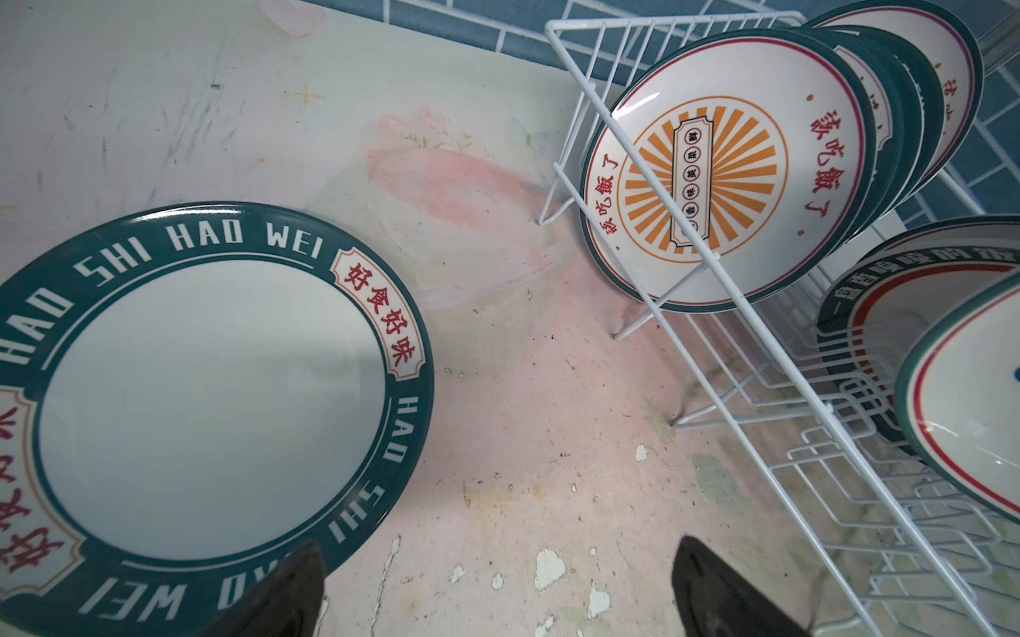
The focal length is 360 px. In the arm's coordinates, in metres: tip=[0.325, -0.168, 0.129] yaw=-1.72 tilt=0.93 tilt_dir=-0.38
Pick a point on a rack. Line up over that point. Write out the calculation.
Rack: at (848, 507)
Spot straight below the gripper: (426, 540)
Offset right in the picture ≈ 0.345 m
Offset up in the picture ≈ 0.019 m
Picture right, in the arm's axes = (cos(yaw), sin(yaw)) = (cos(-1.72), sin(-1.72)) = (-0.149, -0.989)
Picture up, in the arm's axes = (-sin(yaw), cos(yaw)) = (0.989, -0.149)
Move = offset right * picture right + offset up * picture up = 0.345 * (-0.149, -0.989) + 0.019 * (0.989, -0.149) = (-0.033, -0.344) m
New position = tip + move = (0.325, -0.168) + (-0.033, -0.344) = (0.292, -0.512) m
Length of the move = sqrt((-0.033)^2 + (-0.344)^2) = 0.346 m
Lined up to begin with (within 0.02 m)? 0.346 >= 0.02, so no
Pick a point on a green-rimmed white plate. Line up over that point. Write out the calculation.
Green-rimmed white plate: at (731, 127)
Spot straight below the gripper: (426, 540)
Offset right in the picture ≈ 0.182 m
Offset up in the picture ≈ 0.248 m
Picture right, in the arm's axes = (cos(yaw), sin(yaw)) = (cos(-1.72), sin(-1.72)) = (-0.149, -0.989)
Picture up, in the arm's axes = (-sin(yaw), cos(yaw)) = (0.989, -0.149)
Move = offset right * picture right + offset up * picture up = 0.182 * (-0.149, -0.989) + 0.248 * (0.989, -0.149) = (0.218, -0.217) m
New position = tip + move = (0.325, -0.168) + (0.218, -0.217) = (0.543, -0.385) m
Length of the move = sqrt(0.218^2 + (-0.217)^2) = 0.308 m
Lined up to begin with (within 0.02 m)? 0.308 >= 0.02, so no
